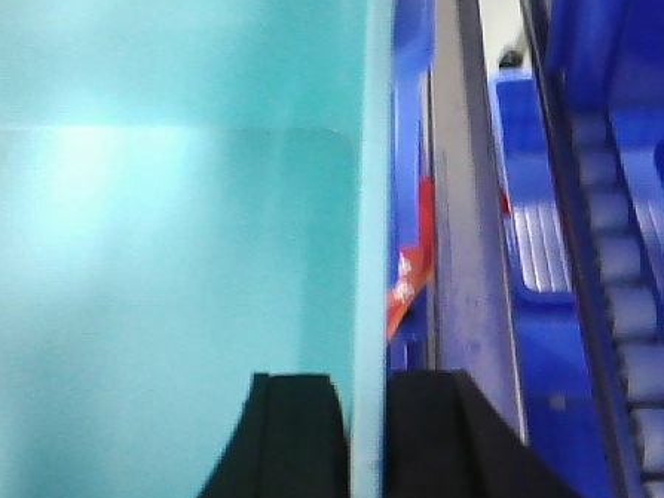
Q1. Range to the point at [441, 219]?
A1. 0.405 metres.

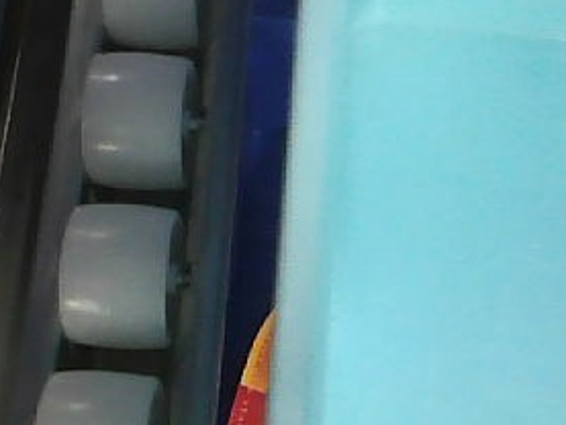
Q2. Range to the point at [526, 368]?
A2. 0.212 metres.

